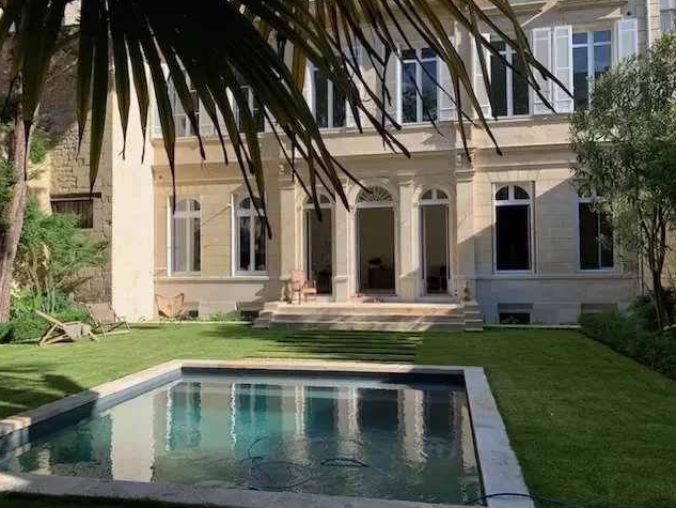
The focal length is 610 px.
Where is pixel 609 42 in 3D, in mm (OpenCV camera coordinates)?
(6150, -4794, 13915)

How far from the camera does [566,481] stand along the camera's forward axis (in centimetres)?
375

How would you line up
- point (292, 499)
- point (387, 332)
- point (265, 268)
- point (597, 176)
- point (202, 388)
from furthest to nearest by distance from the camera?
point (265, 268) > point (387, 332) > point (597, 176) > point (202, 388) > point (292, 499)

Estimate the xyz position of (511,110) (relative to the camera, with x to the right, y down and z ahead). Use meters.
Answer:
(4.01, -3.32, 14.22)

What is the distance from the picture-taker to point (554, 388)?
6.69m

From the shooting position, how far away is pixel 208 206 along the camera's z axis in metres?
15.6

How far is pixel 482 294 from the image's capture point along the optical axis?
46.0 ft

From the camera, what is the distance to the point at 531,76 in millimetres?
1810

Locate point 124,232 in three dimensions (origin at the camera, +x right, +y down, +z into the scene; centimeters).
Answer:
(-509, -51, 1462)

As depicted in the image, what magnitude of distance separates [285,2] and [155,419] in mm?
5671

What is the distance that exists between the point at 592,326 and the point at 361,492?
8390 mm

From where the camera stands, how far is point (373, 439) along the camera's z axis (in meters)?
5.68

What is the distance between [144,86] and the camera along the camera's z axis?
1507 mm

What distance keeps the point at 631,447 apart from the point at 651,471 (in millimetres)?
559

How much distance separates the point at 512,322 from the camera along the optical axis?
1370cm

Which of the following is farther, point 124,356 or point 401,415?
point 124,356

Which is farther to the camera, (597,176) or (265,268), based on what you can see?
(265,268)

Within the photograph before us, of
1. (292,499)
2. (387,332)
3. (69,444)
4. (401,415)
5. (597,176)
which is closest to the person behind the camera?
(292,499)

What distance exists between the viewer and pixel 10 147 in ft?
41.9

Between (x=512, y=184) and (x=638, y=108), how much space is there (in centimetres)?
491

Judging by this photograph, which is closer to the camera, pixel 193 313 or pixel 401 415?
pixel 401 415

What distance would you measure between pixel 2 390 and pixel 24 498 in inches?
147

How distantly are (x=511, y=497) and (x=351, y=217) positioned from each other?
11.4m
